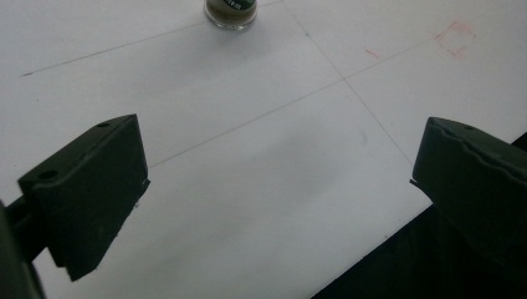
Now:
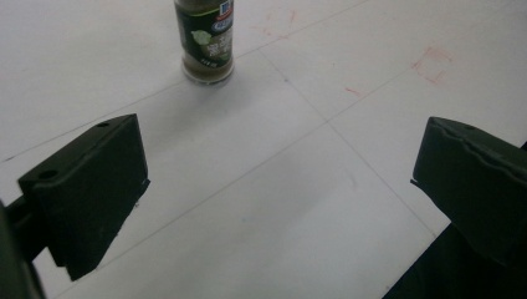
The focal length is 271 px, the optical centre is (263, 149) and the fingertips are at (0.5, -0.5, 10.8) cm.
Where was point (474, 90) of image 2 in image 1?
[494, 68]
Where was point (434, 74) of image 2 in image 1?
[456, 47]
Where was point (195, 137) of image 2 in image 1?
[212, 77]
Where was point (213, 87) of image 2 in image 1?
[233, 32]
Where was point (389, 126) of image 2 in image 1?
[405, 91]
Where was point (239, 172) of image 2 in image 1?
[252, 115]
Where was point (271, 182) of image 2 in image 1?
[283, 128]
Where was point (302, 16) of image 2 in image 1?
out of view
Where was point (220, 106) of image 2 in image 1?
[239, 51]
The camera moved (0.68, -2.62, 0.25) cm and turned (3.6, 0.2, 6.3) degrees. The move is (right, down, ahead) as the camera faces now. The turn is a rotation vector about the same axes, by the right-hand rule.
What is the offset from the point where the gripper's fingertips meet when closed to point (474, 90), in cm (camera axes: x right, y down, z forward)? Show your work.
In image 1: (494, 68)
Lens distortion: small
With the camera's turn undone = (494, 68) rotated by (-3.6, -0.2, -6.3) degrees = (479, 62)
Shift in y = 62 − 90 = -28 px
Pixels from centre = 62 − 149 = -87 px
Depth = (focal length × move down − pixels from centre × move ahead) ÷ shift = (271 × (-2.62) − (-87) × 0.25) ÷ (-28) = (-710.02 − (-21.75)) ÷ (-28) = -688.27 ÷ (-28) = 24.6 cm
Right of the camera ≈ 19.4 cm
Down from the camera ≈ -5.5 cm
From the fingertips = (right, down, depth) − fingertips = (19.4, -5.5, 24.6) − (0.5, -0.5, 10.8) = (18.9, -5.0, 13.8) cm
Is that point where the fingertips would close? no
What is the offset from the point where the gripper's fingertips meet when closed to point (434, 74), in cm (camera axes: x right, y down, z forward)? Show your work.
In image 1: (456, 47)
Lens distortion: small
With the camera's turn undone = (456, 47) rotated by (-3.6, -0.2, -6.3) degrees = (439, 46)
Shift in y = 46 − 74 = -28 px
Pixels from centre = 46 − 149 = -103 px
Depth = (focal length × move down − pixels from centre × move ahead) ÷ shift = (271 × (-2.62) − (-103) × 0.25) ÷ (-28) = (-710.02 − (-25.75)) ÷ (-28) = -684.27 ÷ (-28) = 24.4 cm
Right of the camera ≈ 15.6 cm
Down from the camera ≈ -6.9 cm
From the fingertips = (right, down, depth) − fingertips = (15.6, -6.9, 24.4) − (0.5, -0.5, 10.8) = (15.1, -6.4, 13.6) cm
Is that point where the fingertips would close? no
